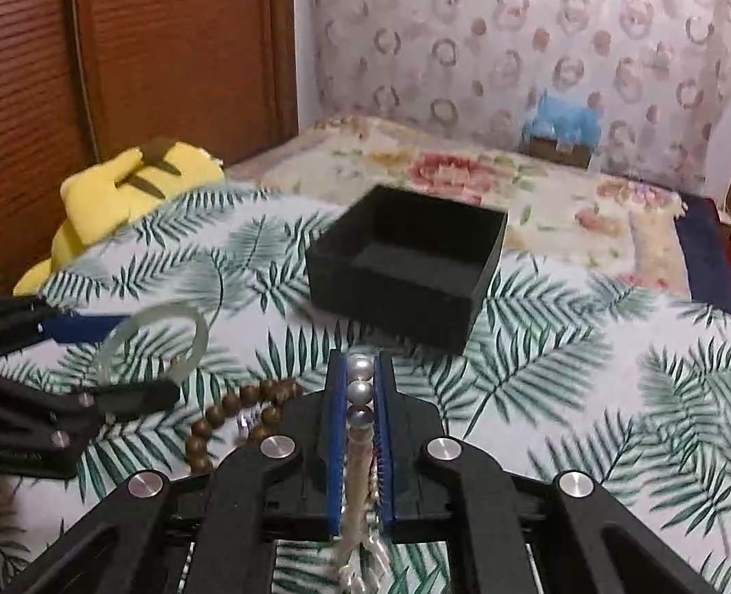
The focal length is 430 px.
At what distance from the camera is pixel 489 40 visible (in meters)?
1.746

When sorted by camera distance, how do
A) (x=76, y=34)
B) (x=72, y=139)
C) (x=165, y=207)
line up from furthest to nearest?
(x=72, y=139)
(x=76, y=34)
(x=165, y=207)

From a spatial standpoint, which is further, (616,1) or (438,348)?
(616,1)

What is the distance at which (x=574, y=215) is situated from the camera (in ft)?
3.489

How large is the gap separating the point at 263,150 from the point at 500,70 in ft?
4.177

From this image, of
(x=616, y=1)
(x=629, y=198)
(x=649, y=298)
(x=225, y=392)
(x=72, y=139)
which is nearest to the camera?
(x=225, y=392)

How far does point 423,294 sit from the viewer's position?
28.2cm

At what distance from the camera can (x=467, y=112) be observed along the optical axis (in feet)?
6.613

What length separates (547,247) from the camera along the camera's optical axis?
0.925m

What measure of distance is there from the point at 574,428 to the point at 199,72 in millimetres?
1231

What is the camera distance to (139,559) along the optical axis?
51 millimetres

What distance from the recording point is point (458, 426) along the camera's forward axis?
10.11 inches

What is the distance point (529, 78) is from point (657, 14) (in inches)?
30.36

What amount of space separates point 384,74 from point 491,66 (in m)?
0.587

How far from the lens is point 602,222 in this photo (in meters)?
1.030

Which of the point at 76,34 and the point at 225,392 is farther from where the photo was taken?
the point at 76,34

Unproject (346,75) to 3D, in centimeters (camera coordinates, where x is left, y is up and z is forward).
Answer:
(10.5, 124.0, 216.1)

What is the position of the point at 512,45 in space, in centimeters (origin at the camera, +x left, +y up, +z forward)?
(-72.8, 120.4, 171.7)

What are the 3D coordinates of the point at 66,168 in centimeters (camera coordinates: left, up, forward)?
(70.5, 28.5, 78.5)

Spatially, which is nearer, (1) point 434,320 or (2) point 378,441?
(2) point 378,441

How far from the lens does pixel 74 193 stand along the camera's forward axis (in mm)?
597

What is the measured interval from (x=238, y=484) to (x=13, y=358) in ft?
1.174

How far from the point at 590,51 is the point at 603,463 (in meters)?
2.057
